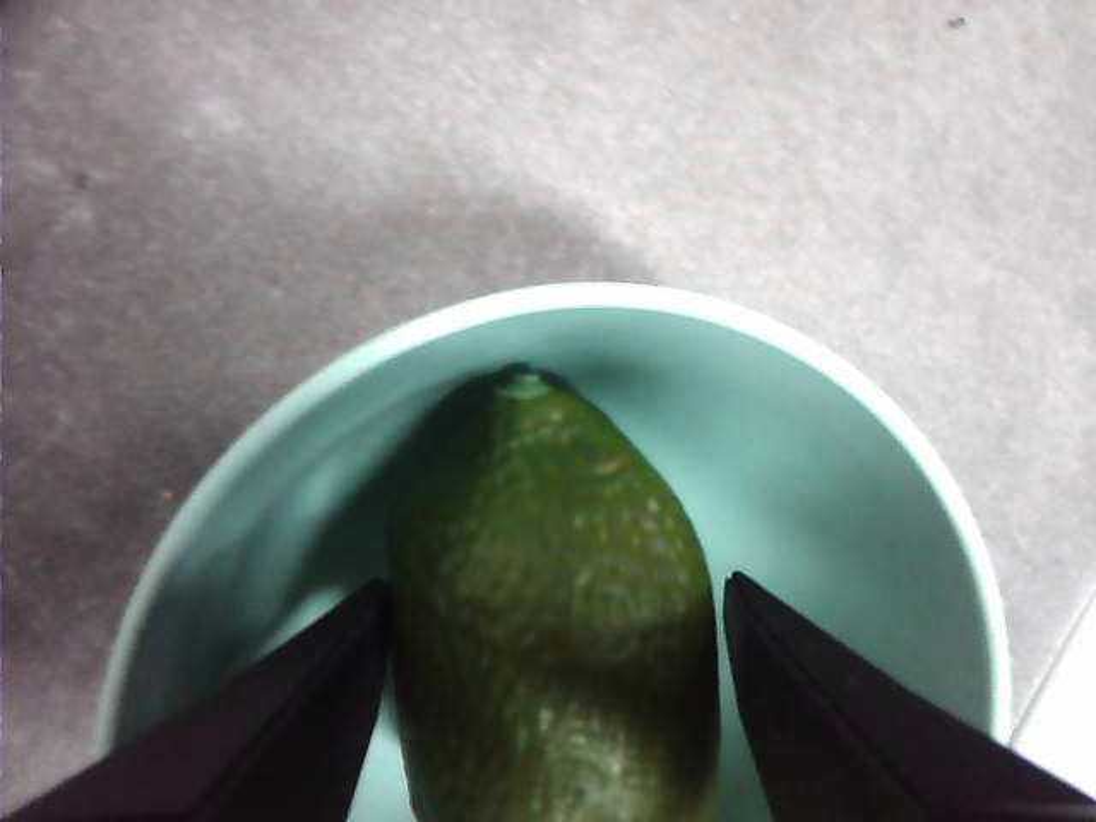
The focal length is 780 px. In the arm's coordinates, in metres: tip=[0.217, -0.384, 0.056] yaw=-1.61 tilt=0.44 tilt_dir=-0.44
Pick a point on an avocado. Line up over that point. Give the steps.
Avocado: pixel (553, 615)
Where the gripper would land: (567, 598)
Error right in the image ≈ -0.006 m
Error up in the image ≈ 0.004 m
Image right, in the arm's axes = (cos(yaw), sin(yaw)) = (cos(-1.61), sin(-1.61)) = (-0.039, -0.999)
Image up, in the arm's axes = (-sin(yaw), cos(yaw)) = (0.999, -0.039)
Move = error right × image right + error up × image up = -0.006 × (-0.039, -0.999) + 0.004 × (0.999, -0.039) = (0.004, 0.006) m
Target = tip + move = (0.217, -0.384) + (0.004, 0.006) = (0.221, -0.378) m
Distance to move = √(0.004² + 0.006²) = 0.007 m
Lined up to begin with (within 0.02 m)? 0.007 < 0.02, so yes
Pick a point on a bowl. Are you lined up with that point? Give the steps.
Bowl: pixel (812, 488)
Where the gripper would land: (567, 598)
Error right in the image ≈ 0.041 m
Error up in the image ≈ 0.018 m
Image right, in the arm's axes = (cos(yaw), sin(yaw)) = (cos(-1.61), sin(-1.61)) = (-0.039, -0.999)
Image up, in the arm's axes = (-sin(yaw), cos(yaw)) = (0.999, -0.039)
Move = error right × image right + error up × image up = 0.041 × (-0.039, -0.999) + 0.018 × (0.999, -0.039) = (0.016, -0.042) m
Target = tip + move = (0.217, -0.384) + (0.016, -0.042) = (0.233, -0.426) m
Distance to move = √(0.016² + (-0.042)²) = 0.045 m
Lined up (within 0.02 m)? 0.045 ≥ 0.02, so no
